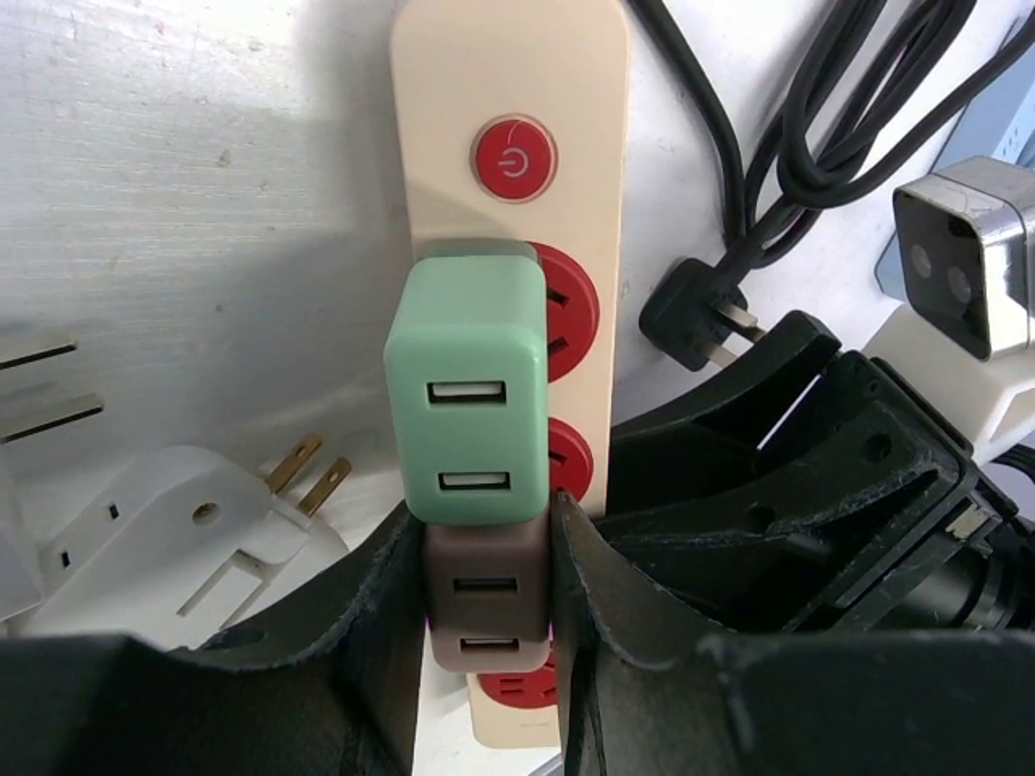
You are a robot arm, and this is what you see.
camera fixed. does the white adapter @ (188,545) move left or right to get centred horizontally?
right
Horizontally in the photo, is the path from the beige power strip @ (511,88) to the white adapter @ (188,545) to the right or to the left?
left
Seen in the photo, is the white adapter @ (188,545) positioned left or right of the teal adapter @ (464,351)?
left
